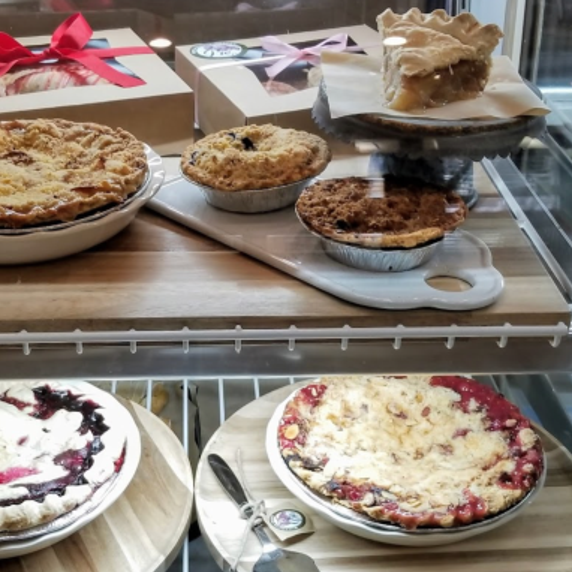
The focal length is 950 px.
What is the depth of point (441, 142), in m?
0.97
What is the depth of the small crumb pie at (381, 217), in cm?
94.8
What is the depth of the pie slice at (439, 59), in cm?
98.3
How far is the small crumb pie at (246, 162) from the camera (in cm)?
101.9
